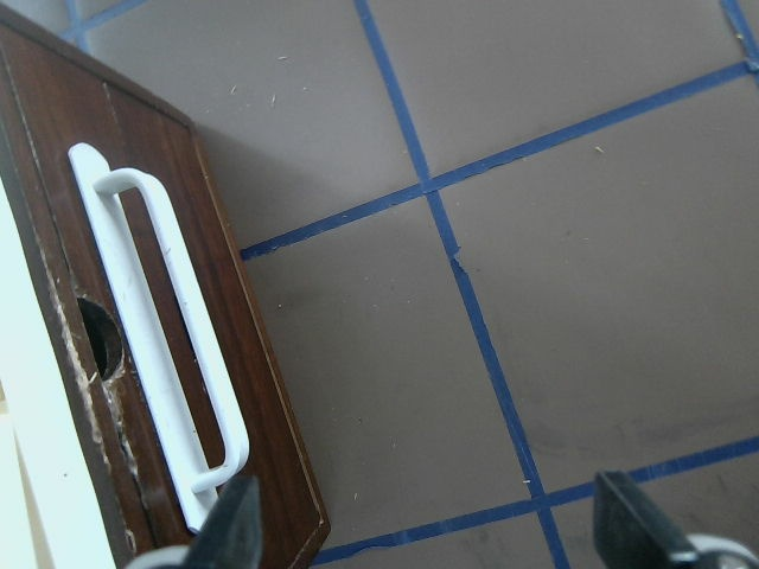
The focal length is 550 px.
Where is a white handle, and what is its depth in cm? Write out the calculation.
Pixel: (196, 480)
Edge pixels: (116, 170), (218, 483)
Size in the image = √((218 − 116)² + (483 − 170)²) = 329 px
True size ≈ 16.2 cm
Distance from the camera = focal length × true size ÷ size in the image = 550 × 16.2 ÷ 329 = 27.1 cm
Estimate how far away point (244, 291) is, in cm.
42.2
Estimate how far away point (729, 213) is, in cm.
37.3
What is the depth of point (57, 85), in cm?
28.4
